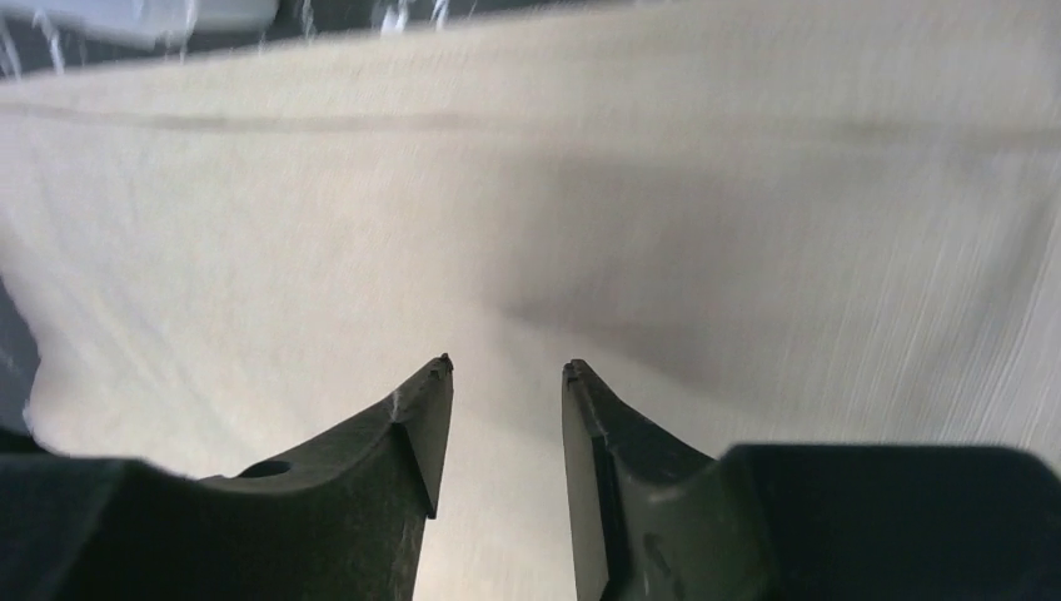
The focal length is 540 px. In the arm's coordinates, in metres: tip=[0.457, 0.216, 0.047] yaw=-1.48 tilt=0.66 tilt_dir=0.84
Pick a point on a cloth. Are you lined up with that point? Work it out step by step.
Cloth: pixel (712, 194)
Spot straight below the gripper: (543, 333)
Gap right in the image ≈ 0.047 m
Gap up in the image ≈ 0.048 m
Image right, in the arm's axes = (cos(yaw), sin(yaw)) = (cos(-1.48), sin(-1.48)) = (0.091, -0.996)
Image up, in the arm's axes = (-sin(yaw), cos(yaw)) = (0.996, 0.091)
Move = gap right · image right + gap up · image up = 0.047 · (0.091, -0.996) + 0.048 · (0.996, 0.091) = (0.052, -0.042) m
New position = tip + move = (0.457, 0.216) + (0.052, -0.042) = (0.509, 0.174) m
Length of the move = √(0.052² + (-0.042)²) = 0.067 m
Lined up (within 0.02 m)? 0.067 ≥ 0.02, so no
